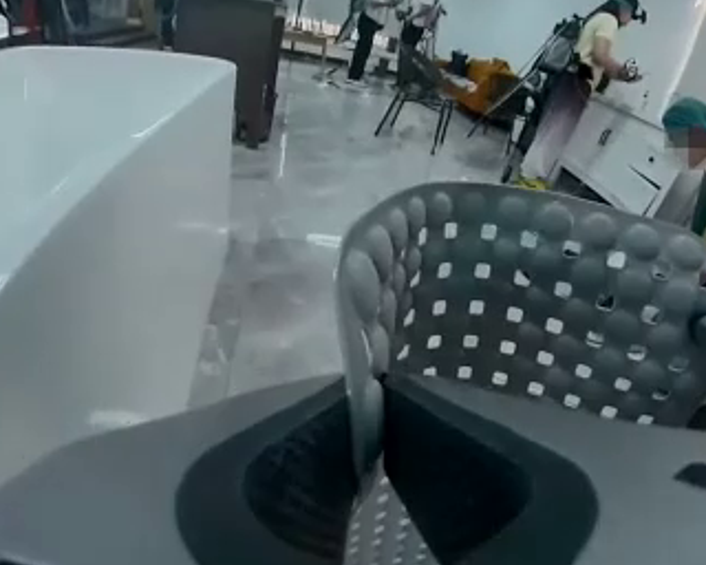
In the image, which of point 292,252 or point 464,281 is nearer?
point 464,281

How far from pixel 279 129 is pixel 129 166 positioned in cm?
181.0

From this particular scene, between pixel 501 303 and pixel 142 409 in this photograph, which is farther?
pixel 142 409

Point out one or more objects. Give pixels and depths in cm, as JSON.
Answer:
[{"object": "mat", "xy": [554, 299], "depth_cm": 17.5}]

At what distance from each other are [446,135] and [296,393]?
2897 mm

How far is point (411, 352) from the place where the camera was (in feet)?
0.645

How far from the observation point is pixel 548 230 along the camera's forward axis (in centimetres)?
16.8

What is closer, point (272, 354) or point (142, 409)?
point (142, 409)

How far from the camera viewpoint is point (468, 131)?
288.8 centimetres

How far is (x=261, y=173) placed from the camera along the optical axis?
1.450 metres

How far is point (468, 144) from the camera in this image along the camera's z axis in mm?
2524

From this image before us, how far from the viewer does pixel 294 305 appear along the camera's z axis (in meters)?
0.949

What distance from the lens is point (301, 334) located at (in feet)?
2.903

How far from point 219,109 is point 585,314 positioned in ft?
2.409

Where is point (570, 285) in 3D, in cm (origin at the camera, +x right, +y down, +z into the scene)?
(12.1, 0.6, 16.9)

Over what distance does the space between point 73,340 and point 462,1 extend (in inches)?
226.74

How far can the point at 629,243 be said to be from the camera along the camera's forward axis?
0.156m

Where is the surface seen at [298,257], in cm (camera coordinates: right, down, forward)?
(-17.9, -8.1, 110.0)
